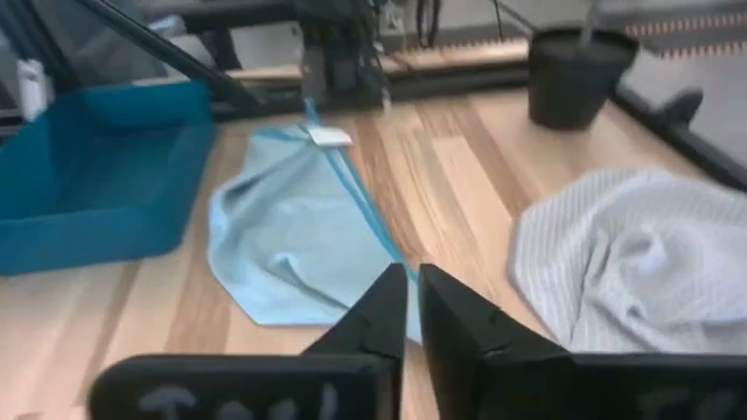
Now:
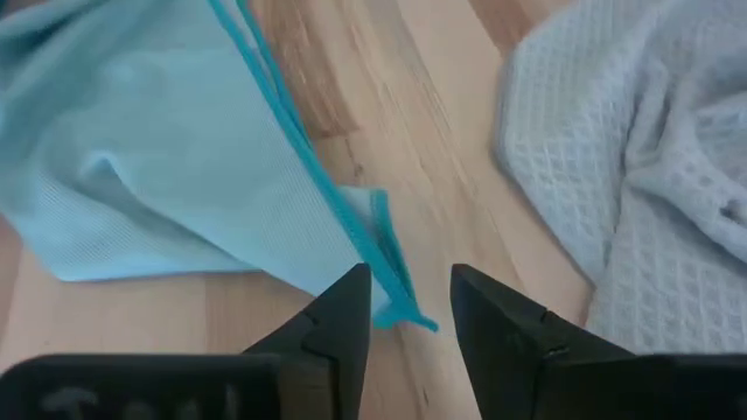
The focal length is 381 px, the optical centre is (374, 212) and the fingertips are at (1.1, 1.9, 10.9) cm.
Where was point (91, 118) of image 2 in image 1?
[273, 233]
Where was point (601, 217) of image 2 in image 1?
[569, 314]
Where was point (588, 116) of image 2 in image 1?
[561, 259]
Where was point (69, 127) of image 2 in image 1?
[262, 237]
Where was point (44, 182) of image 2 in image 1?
[252, 267]
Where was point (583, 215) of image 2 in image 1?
[558, 311]
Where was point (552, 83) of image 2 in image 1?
[541, 239]
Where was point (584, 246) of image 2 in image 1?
[560, 328]
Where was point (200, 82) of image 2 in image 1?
[334, 219]
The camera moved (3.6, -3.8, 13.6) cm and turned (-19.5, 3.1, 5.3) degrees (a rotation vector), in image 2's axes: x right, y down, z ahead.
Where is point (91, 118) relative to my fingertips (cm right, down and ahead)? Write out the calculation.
Same point in image 1: (273, 233)
Lens distortion: small
Corrected for the turn = (273, 233) rotated by (19.5, -3.1, -5.3) degrees = (243, 111)
Parallax in x = 243 - 91 = 152 px
Pixels from centre = 243 - 374 = -131 px
Depth = (focal length · move right - pixels from centre · move ahead) / parallax = (381 · 3.6 - (-131) · 13.6) / 152 = (1371.6 - (-1781.6)) / 152 = 3153.2 / 152 = 20.7 cm
Right of the camera ≈ -15.6 cm
Down from the camera ≈ -5.2 cm
Offset = (right, down, depth) - fingertips = (-15.6, -5.2, 20.7) - (1.1, 1.9, 10.9) = (-16.7, -7.1, 9.8) cm
Would the fingertips close on that exact spot? no
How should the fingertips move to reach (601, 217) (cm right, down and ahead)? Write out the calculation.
Same point in image 1: (569, 314)
Lens distortion: small
Corrected for the turn = (569, 314) rotated by (19.5, -3.1, -5.3) degrees = (542, 165)
Parallax in x = 542 - 601 = -59 px
Pixels from centre = 542 - 374 = 168 px
Depth = (focal length · move right - pixels from centre · move ahead) / parallax = (381 · 3.6 - 168 · 13.6) / (-59) = (1371.6 - 2284.8) / (-59) = -913.2 / (-59) = 15.5 cm
Right of the camera = (x - centre x) · depth / focal length = (601 - 374) · 15.5 / 381 = 9.2 cm
Down from the camera = (y - centre y) · depth / focal length = (217 - 212) · 15.5 / 381 = 0.2 cm
Offset = (right, down, depth) - fingertips = (9.2, 0.2, 15.5) - (1.1, 1.9, 10.9) = (8.1, -1.7, 4.6) cm
Would the fingertips close on that exact spot? no
